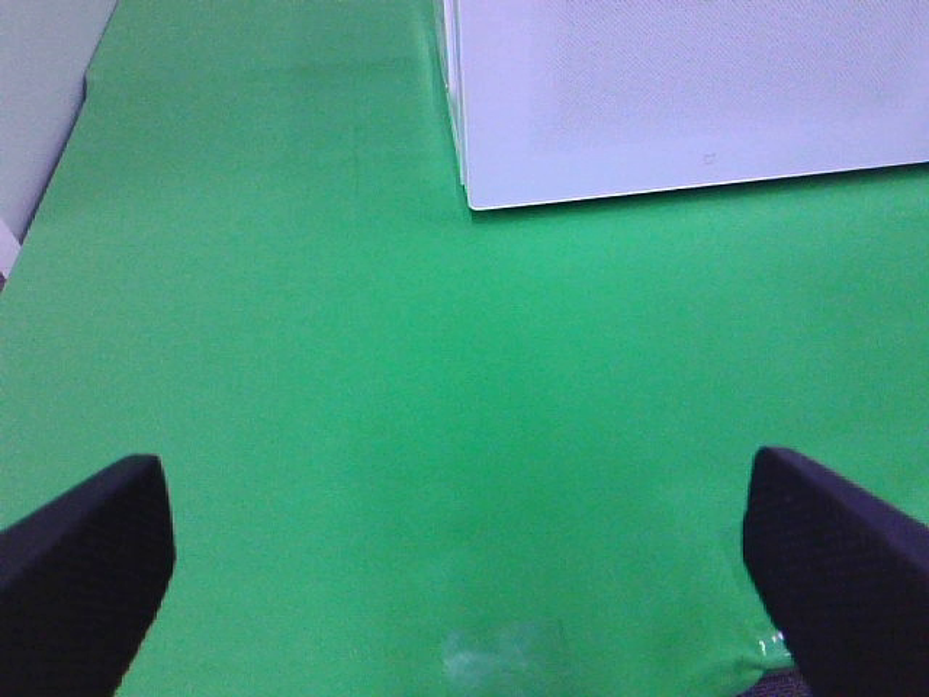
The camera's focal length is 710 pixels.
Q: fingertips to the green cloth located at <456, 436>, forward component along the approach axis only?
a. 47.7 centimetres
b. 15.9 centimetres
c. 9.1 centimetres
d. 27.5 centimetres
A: d.
